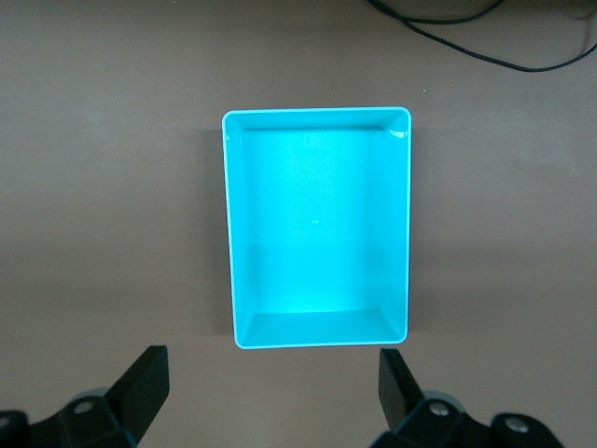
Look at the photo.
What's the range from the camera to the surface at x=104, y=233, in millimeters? ~563 millimeters
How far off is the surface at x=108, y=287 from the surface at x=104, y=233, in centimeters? ~8.8 centimeters
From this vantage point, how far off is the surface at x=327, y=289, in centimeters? ~58.0 centimeters
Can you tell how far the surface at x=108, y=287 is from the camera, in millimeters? ~576 millimeters
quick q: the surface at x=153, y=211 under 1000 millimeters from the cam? Yep
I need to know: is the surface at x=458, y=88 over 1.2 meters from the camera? Nope
